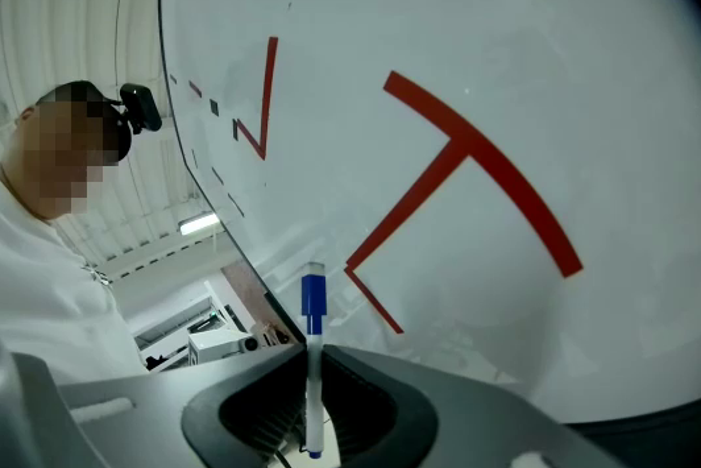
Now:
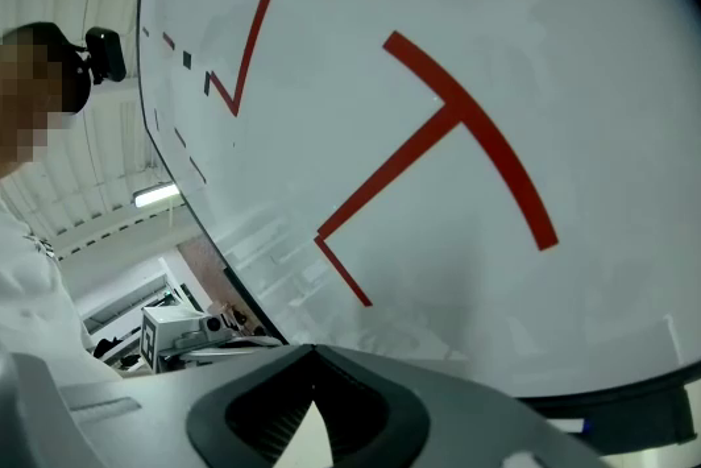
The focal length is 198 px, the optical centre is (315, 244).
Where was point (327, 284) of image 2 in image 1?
[365, 304]
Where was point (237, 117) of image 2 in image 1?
[265, 160]
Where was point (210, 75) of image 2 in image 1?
[236, 123]
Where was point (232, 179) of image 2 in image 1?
[267, 214]
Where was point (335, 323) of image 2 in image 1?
[377, 343]
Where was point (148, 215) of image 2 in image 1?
[193, 242]
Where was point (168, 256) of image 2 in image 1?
[212, 279]
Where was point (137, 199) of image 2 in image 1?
[182, 228]
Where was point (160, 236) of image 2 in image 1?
[204, 261]
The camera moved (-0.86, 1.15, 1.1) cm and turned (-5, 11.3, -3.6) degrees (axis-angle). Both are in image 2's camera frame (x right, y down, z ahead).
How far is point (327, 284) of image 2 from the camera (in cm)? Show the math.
Same point in image 1: (365, 304)
Lens distortion: small
Corrected for the turn = (365, 304) rotated by (5, -11.3, 3.6) degrees = (321, 286)
Parallax in x = 321 − 327 = -6 px, too small to triangulate
Depth by eye ≈ 20.4 cm
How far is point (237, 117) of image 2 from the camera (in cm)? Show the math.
Same point in image 1: (265, 160)
Lens distortion: too large to triangulate
Depth by eye ≈ 16.6 cm
